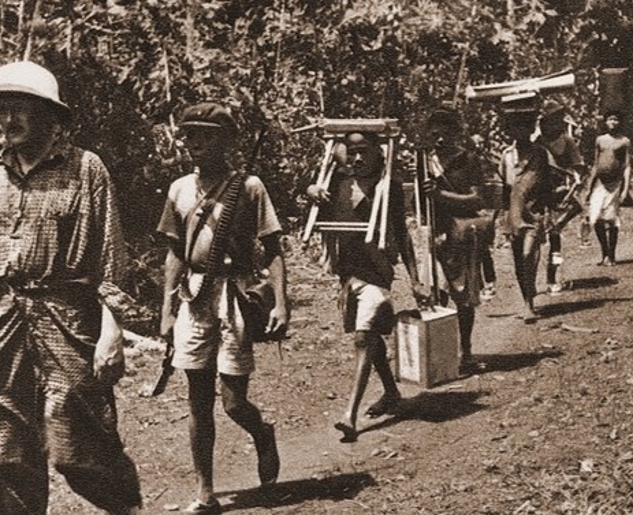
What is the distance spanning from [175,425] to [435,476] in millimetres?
2105

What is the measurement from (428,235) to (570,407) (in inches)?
64.5

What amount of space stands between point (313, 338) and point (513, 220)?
217 cm

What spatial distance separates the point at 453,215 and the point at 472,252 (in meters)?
0.33

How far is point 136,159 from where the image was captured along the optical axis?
30.8 ft

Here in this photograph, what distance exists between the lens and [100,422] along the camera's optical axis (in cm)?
553

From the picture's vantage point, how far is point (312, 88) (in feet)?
36.7

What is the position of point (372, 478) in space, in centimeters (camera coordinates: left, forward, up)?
(-34, 697, -134)

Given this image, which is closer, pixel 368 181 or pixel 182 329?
pixel 182 329

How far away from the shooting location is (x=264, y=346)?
10145 millimetres

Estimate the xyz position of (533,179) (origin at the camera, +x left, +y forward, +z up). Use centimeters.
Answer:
(-203, 1081, 73)

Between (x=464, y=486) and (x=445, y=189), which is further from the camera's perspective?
(x=445, y=189)

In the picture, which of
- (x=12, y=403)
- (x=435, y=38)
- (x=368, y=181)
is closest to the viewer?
(x=12, y=403)

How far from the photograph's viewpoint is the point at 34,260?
531cm

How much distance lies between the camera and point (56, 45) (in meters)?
8.59

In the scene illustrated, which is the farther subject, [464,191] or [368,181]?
[464,191]

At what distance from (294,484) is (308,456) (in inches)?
22.9

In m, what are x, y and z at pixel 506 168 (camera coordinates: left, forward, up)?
(-1.79, 10.89, 0.84)

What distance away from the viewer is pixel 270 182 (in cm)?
1112

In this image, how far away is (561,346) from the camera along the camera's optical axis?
984cm

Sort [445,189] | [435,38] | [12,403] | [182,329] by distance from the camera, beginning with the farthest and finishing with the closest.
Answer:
[435,38] → [445,189] → [182,329] → [12,403]

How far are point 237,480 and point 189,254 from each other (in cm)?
156

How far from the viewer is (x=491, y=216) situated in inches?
392
